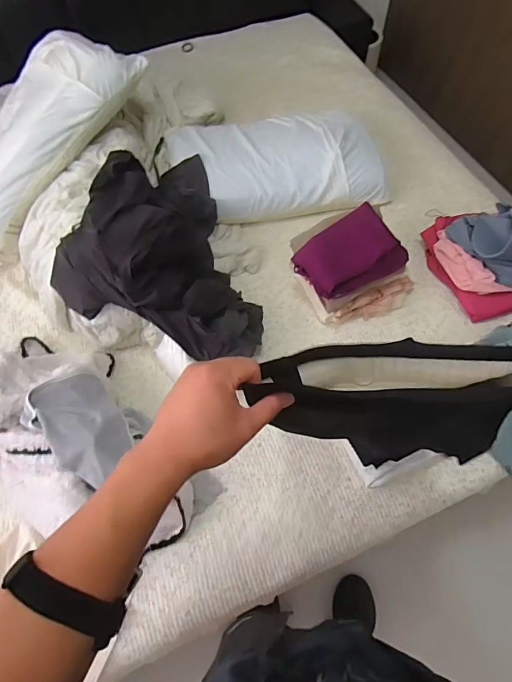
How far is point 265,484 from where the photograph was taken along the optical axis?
911mm

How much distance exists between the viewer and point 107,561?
29.5 cm

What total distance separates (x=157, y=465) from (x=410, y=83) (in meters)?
2.673

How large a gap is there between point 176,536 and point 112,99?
112.2 centimetres

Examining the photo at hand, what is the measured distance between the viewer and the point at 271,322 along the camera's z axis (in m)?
1.104

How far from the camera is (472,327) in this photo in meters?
1.085

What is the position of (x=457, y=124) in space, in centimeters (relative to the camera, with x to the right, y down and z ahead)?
(106.5, -114.4, 215.1)

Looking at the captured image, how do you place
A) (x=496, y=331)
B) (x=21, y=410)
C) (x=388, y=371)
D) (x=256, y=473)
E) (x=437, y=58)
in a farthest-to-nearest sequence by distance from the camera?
(x=437, y=58), (x=496, y=331), (x=256, y=473), (x=21, y=410), (x=388, y=371)

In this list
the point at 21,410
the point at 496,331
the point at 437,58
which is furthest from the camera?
the point at 437,58

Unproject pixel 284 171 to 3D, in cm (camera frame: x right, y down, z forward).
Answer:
(8.5, -51.2, 123.0)

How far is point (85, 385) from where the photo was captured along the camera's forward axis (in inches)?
34.72

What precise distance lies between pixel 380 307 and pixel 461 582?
3.108 feet

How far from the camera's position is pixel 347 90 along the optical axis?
1.520 m

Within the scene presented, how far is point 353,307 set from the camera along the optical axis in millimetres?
1064

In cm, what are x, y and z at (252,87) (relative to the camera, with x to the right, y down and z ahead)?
(-1.2, -100.6, 161.7)

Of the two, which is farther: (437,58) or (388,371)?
(437,58)

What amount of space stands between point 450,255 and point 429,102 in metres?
1.623

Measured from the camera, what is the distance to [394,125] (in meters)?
1.418

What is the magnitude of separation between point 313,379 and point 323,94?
150.9 centimetres

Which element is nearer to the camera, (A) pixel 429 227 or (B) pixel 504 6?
(A) pixel 429 227

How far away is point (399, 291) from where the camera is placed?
1.091m

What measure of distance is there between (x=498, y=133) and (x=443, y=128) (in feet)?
1.172

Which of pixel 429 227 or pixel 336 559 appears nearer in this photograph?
pixel 336 559
